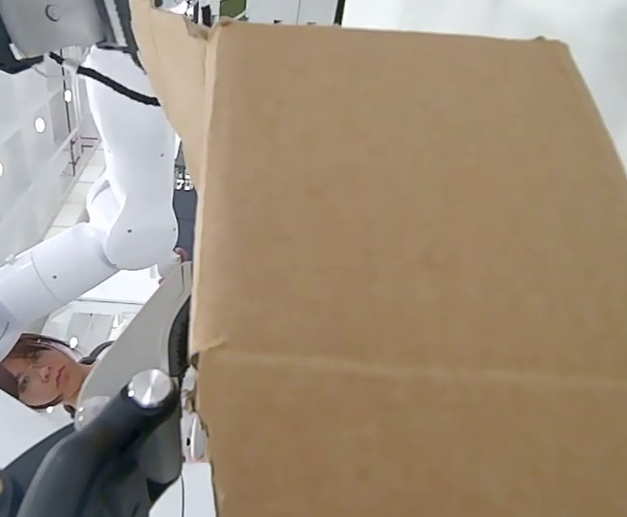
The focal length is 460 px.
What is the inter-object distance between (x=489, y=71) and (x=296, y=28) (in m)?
0.041

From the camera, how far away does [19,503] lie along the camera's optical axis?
0.206 ft

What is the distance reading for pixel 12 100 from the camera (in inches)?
213.29

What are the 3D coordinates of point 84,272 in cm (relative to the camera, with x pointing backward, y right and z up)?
(-56.3, -30.7, -1.8)

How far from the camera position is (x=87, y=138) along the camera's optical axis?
6.686 m

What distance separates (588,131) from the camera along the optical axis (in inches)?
3.72

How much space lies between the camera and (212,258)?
0.067 m

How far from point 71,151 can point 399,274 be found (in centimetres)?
772.2

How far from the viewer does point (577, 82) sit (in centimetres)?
10.2

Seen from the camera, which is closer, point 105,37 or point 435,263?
point 435,263

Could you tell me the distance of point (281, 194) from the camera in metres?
0.075

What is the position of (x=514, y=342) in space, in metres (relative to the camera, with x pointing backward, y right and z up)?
(-0.068, 0.027, -0.012)

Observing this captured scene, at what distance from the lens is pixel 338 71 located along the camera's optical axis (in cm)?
9.3

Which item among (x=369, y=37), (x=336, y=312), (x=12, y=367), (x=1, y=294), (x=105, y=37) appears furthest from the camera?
(x=12, y=367)

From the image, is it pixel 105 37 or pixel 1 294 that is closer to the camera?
pixel 105 37

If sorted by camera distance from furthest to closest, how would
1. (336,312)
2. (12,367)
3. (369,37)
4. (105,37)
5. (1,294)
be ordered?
(12,367) → (1,294) → (105,37) → (369,37) → (336,312)

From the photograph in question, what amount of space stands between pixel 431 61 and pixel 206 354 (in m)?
0.078

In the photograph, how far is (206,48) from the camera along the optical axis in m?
0.095

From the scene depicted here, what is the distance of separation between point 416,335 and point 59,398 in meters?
0.970

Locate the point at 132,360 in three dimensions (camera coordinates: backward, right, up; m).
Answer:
(-0.086, -0.037, -0.021)

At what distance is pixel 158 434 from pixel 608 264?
3.11 inches

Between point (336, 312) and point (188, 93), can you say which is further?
point (188, 93)

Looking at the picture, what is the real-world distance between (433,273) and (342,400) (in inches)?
0.97
